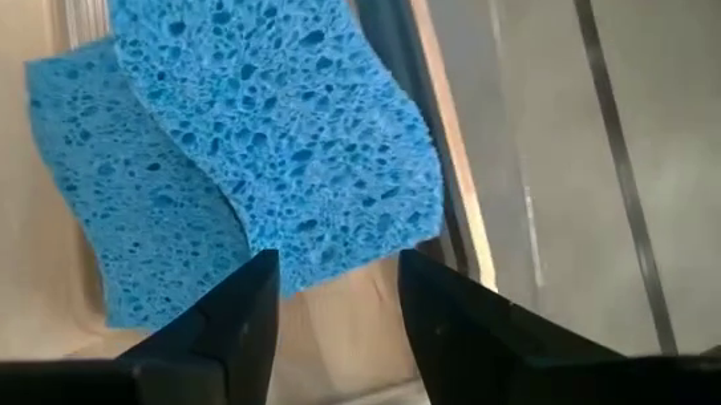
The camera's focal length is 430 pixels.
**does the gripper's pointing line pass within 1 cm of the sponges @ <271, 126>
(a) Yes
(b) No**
b

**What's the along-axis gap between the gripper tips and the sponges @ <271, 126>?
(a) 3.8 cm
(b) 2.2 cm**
b

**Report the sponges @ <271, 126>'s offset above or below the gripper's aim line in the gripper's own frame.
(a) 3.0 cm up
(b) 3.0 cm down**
a

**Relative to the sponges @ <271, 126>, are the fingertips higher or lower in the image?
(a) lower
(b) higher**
a

